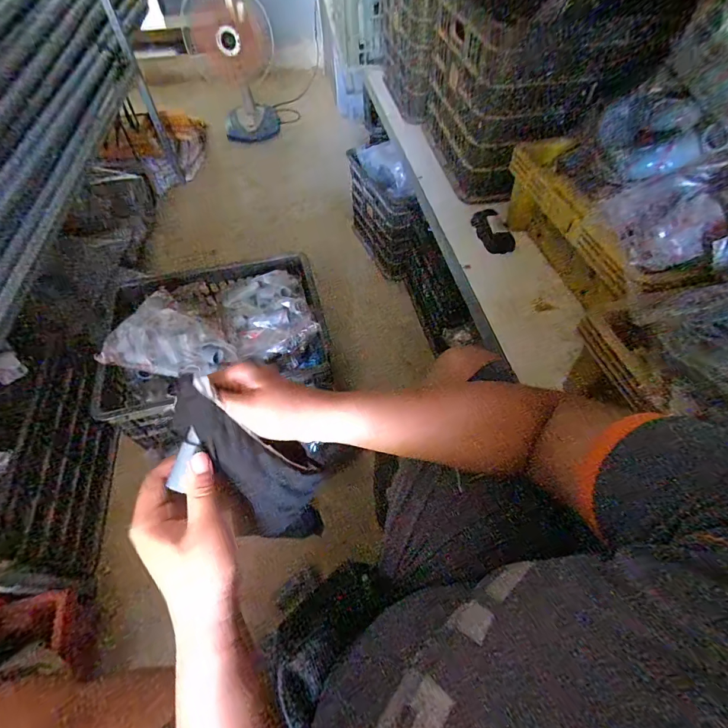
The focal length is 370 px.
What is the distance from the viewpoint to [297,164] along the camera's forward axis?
2.164 m

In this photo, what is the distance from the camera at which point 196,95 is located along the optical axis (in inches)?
72.41

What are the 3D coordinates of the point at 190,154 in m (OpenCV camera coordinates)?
(-0.825, -0.997, 1.771)

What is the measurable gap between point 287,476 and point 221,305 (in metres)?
0.649

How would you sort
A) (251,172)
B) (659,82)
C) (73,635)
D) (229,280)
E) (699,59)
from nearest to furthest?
1. (699,59)
2. (659,82)
3. (73,635)
4. (229,280)
5. (251,172)

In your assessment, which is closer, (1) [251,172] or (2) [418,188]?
(2) [418,188]

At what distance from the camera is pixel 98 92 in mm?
1222

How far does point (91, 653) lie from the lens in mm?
663

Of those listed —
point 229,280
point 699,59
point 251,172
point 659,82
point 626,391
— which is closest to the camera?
point 626,391

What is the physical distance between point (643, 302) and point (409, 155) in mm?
669

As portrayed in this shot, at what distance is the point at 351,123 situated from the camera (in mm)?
2045

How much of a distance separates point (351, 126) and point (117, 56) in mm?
1136

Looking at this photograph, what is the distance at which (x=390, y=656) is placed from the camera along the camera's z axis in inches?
17.33

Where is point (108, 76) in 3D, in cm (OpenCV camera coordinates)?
(-85.2, -95.8, 123.9)

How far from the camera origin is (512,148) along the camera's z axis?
2.139ft

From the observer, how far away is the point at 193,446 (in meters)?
0.325

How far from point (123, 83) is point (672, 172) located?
1.647 m

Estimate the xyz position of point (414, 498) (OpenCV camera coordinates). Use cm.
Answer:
(6.5, 17.4, 48.3)

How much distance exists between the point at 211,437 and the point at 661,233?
51.8 centimetres

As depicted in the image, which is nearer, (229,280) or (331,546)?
(331,546)

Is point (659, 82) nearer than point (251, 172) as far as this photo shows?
Yes

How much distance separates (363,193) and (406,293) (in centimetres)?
36.3

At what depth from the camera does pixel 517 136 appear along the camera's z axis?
636 millimetres
